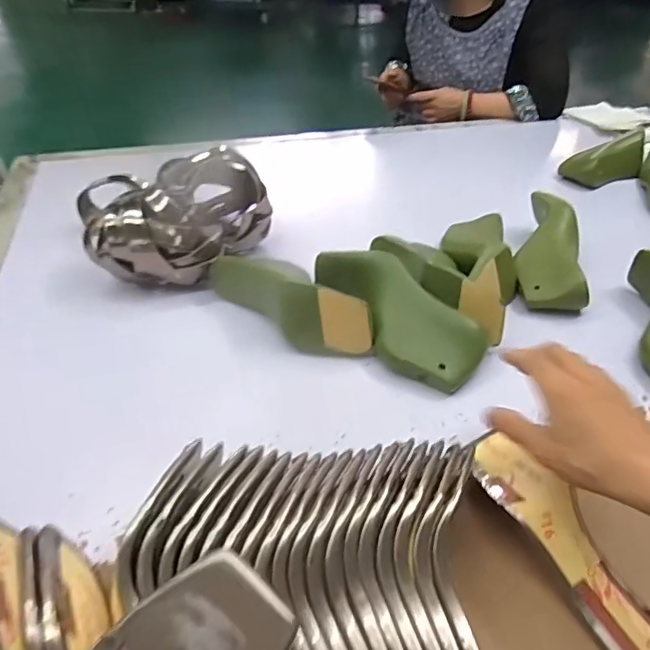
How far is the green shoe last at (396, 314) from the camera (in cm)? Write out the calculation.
Endpoints: (319, 254), (470, 378)
Real size ≈ 21.8 cm
Size in the image = √((470 − 319)² + (378 − 254)²) = 195 px
Focal length ≈ 520 px
Depth = focal length × real size / size in the image = 520 × 21.8 / 195 = 58.1 cm
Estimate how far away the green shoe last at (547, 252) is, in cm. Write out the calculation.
Endpoints: (539, 191), (556, 312)
Real size ≈ 16.9 cm
Size in the image = √((556 − 539)² + (312 − 191)²) = 122 px
Depth = focal length × real size / size in the image = 520 × 16.9 / 122 = 72.0 cm
